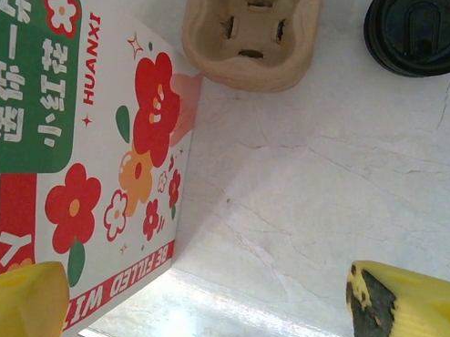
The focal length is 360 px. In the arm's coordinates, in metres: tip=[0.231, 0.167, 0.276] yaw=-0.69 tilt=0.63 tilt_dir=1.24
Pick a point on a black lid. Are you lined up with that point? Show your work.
Black lid: pixel (430, 20)
Where the gripper would land if lowered straight down: (273, 213)
Gap right in the image ≈ 0.139 m
Gap up in the image ≈ 0.163 m
Image right, in the arm's axes = (cos(yaw), sin(yaw)) = (cos(-0.69), sin(-0.69)) = (0.771, -0.637)
Image up, in the arm's axes = (-sin(yaw), cos(yaw)) = (0.637, 0.771)
Move = gap right · image right + gap up · image up = 0.139 · (0.771, -0.637) + 0.163 · (0.637, 0.771) = (0.211, 0.037) m
Target = tip + move = (0.231, 0.167) + (0.211, 0.037) = (0.442, 0.204) m
Length of the move = √(0.211² + 0.037²) = 0.214 m
Lined up (within 0.02 m)? 0.214 ≥ 0.02, so no
